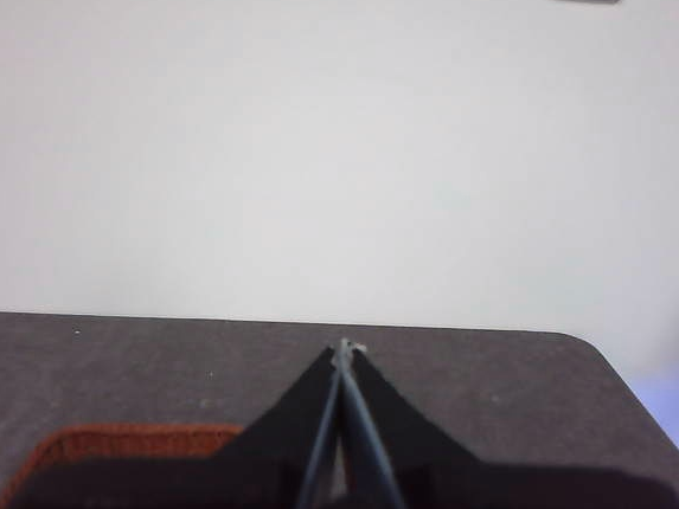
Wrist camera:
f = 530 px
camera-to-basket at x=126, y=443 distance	49.1 cm
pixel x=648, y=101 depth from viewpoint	68.9 cm
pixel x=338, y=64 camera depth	67.2 cm
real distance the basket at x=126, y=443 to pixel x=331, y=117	44.6 cm
